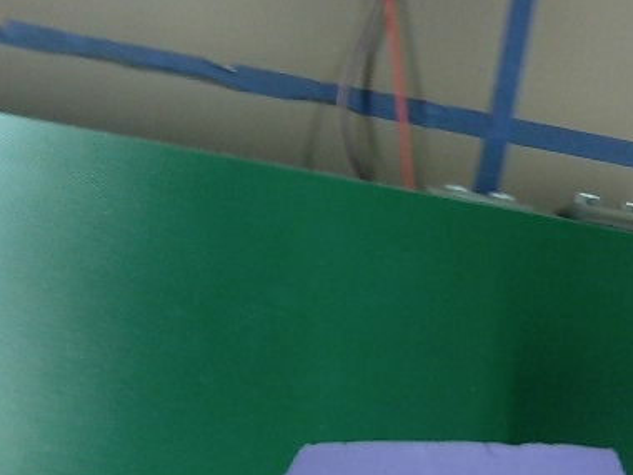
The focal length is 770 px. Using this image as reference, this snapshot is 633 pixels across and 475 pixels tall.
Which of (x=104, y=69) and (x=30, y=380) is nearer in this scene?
(x=30, y=380)

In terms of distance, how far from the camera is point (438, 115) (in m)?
0.302

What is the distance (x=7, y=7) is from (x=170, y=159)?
0.404ft

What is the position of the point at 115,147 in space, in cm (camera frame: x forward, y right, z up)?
(24.1, -6.0, 2.7)

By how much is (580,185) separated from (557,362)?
0.302 ft

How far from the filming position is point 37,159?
0.242 m

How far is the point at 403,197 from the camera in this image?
23.7cm

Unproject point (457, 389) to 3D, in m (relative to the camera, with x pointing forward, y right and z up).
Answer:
(0.232, 0.043, -0.047)

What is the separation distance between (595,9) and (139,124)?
0.603 ft

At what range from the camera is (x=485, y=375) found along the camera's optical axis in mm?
232

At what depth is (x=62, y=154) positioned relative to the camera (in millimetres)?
242

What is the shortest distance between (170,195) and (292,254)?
4.1 centimetres

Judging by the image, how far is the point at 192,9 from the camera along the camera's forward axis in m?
0.310

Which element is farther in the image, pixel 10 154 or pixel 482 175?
pixel 482 175

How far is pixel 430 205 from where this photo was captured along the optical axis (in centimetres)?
23.7

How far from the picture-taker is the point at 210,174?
237 mm

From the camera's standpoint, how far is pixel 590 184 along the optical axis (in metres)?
0.296

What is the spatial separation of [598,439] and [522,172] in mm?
112

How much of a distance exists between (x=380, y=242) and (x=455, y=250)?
0.023 metres

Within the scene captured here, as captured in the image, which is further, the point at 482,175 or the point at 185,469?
the point at 482,175

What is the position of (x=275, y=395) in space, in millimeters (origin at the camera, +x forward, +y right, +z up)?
(234, -12, -48)
